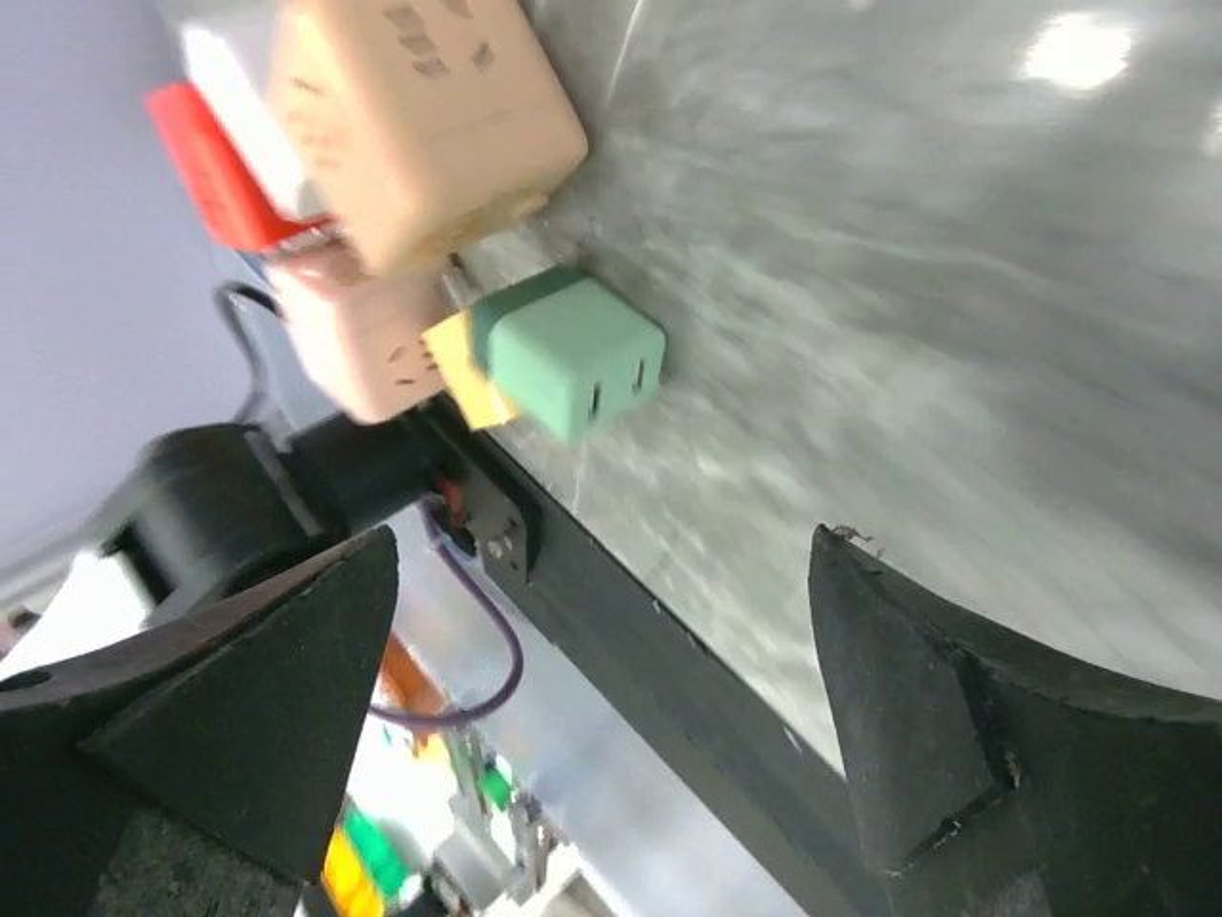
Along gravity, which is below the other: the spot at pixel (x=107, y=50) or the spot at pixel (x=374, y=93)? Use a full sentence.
Of the spot at pixel (x=107, y=50) and the spot at pixel (x=374, y=93), the spot at pixel (x=107, y=50) is lower.
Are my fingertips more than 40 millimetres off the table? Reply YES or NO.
YES.
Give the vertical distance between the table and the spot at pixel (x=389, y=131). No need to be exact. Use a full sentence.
Relative to the table, the height of the spot at pixel (x=389, y=131) is 52 millimetres.
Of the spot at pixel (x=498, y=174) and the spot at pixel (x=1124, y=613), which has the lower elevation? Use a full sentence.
Of the spot at pixel (x=498, y=174) and the spot at pixel (x=1124, y=613), the spot at pixel (x=1124, y=613) is lower.
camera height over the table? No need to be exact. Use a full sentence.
The camera is 133 millimetres above the table.
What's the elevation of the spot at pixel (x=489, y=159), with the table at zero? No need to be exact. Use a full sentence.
Measured up from the table, the spot at pixel (x=489, y=159) is at 31 millimetres.
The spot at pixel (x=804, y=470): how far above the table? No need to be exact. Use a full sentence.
The spot at pixel (x=804, y=470) is 0 millimetres above the table.
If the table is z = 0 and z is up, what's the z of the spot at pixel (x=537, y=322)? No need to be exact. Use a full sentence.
Measured up from the table, the spot at pixel (x=537, y=322) is at 30 millimetres.
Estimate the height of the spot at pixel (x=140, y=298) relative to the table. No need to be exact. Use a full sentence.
The spot at pixel (x=140, y=298) is 68 millimetres above the table.
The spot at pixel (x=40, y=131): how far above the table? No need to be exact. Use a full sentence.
The spot at pixel (x=40, y=131) is 77 millimetres above the table.
